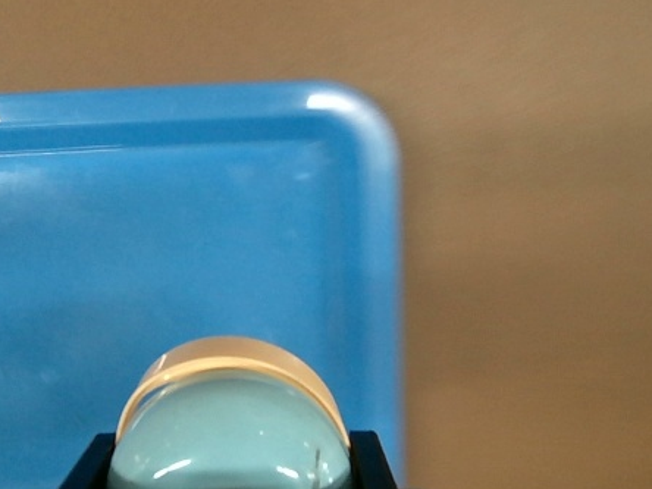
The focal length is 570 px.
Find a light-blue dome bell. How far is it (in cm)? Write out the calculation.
Pixel: (229, 445)
Endpoints: (110, 467), (350, 467)
Apparent size = 350 - 110 = 240 px
Actual size ≈ 5.6 cm
Distance from the camera = focal length * actual size / apparent size = 570 * 5.6 / 240 = 13.3 cm
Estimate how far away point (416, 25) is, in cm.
26.2
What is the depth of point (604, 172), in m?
0.28
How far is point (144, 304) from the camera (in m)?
0.27
